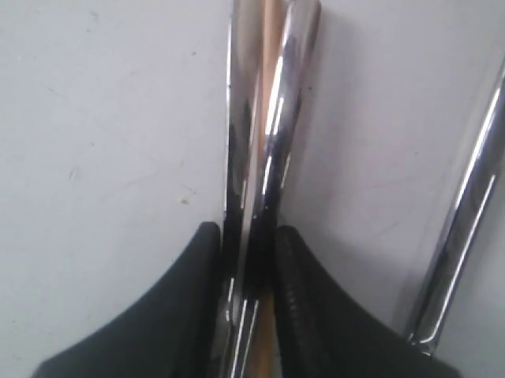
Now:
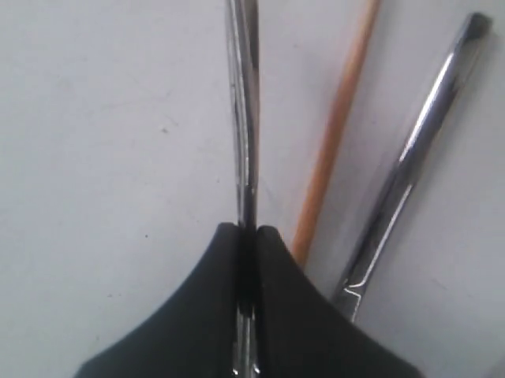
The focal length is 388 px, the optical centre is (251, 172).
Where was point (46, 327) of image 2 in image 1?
out of view
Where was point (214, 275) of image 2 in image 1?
on the gripper
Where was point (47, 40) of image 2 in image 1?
[17, 112]
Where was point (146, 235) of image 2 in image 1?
hidden
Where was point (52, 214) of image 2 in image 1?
[56, 307]
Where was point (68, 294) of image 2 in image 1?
out of view
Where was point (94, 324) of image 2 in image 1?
out of view
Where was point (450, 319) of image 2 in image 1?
out of view
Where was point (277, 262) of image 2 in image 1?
on the gripper
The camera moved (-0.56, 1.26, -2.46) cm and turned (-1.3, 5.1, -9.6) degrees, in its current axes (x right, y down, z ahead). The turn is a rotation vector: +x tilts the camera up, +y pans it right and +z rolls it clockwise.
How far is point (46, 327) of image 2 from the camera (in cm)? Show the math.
Same point in image 1: out of view, so can't triangulate
Depth by eye ≈ 14.7 cm
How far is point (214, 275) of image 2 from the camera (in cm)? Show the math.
Same point in image 1: it moves with the camera, so can't triangulate
Depth by eye ≈ 8.8 cm
